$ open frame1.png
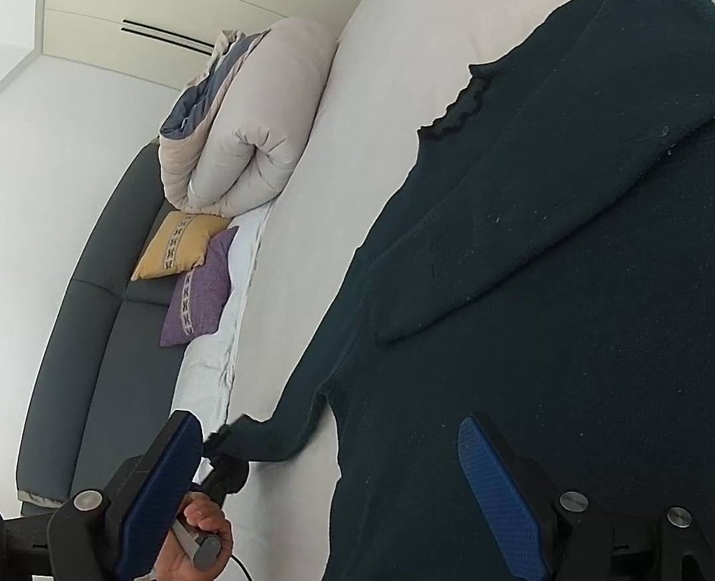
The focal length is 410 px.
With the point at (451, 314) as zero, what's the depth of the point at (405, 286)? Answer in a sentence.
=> The distance from the camera to the point at (405, 286) exceeds that to the point at (451, 314) by 3.0 in.
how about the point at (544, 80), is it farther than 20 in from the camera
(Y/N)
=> N
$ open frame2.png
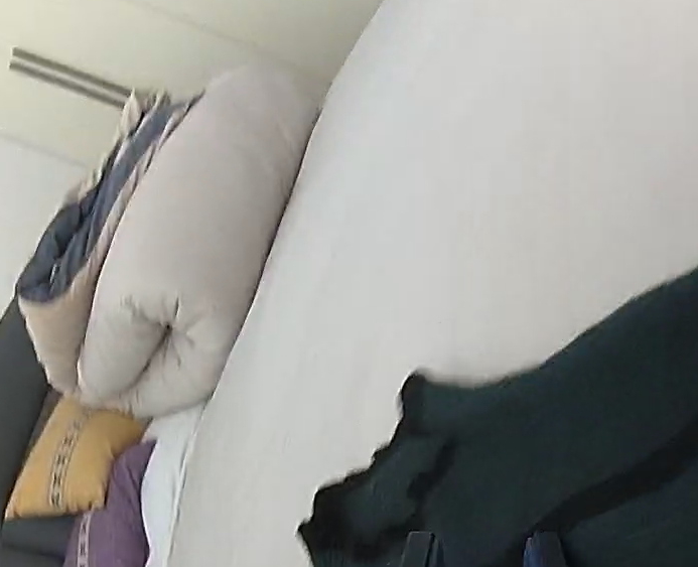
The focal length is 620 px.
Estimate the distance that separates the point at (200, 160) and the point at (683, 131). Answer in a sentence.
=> The point at (683, 131) lies at a distance from the point at (200, 160) of about 49.7 in.
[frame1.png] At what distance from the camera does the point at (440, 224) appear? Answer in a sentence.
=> Measured from the camera, the point at (440, 224) is 17.0 in away.
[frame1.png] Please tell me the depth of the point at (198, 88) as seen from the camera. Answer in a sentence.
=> The depth of the point at (198, 88) is 63.2 in.
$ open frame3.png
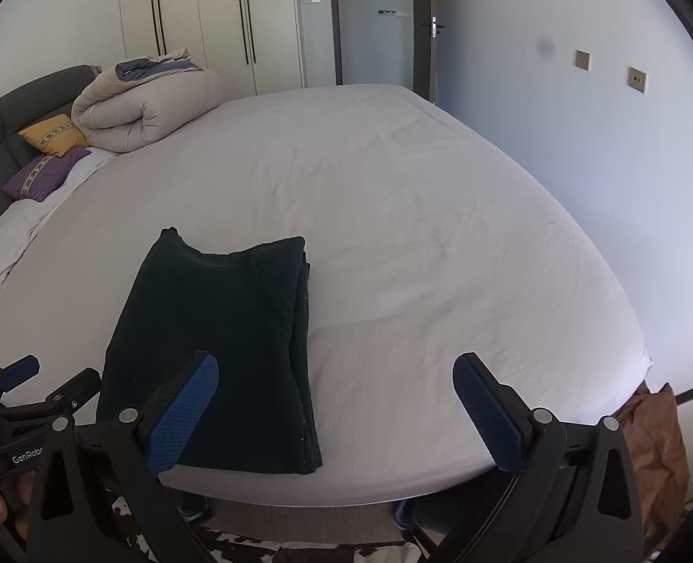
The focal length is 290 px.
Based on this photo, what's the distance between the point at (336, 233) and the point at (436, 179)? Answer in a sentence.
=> The distance of the point at (336, 233) from the point at (436, 179) is about 10.5 in.
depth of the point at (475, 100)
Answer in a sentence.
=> The picture puts the point at (475, 100) at a depth of 59.6 in.
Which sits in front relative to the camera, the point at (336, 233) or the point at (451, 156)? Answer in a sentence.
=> Between the point at (336, 233) and the point at (451, 156), the one closer to the camera is the point at (336, 233).
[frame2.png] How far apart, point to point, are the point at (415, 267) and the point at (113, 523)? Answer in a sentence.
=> distance from the point at (415, 267) to the point at (113, 523) is roughly 49.2 in
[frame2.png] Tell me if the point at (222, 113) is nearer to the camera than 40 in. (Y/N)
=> N
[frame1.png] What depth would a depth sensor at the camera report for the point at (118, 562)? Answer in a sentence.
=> Relative to the camera, the point at (118, 562) sits at a depth of 2.2 in.
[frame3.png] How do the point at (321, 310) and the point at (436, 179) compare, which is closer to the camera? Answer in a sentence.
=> Of the point at (436, 179) and the point at (321, 310), the one nearer the lens is the point at (321, 310).
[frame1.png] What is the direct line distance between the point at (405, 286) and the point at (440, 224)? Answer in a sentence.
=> The point at (405, 286) and the point at (440, 224) are 3.2 in apart.
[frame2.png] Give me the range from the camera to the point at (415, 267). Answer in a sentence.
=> The point at (415, 267) sits 14.9 in from the camera.
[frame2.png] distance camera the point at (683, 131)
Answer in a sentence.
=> The camera is separated from the point at (683, 131) by 7.3 in.
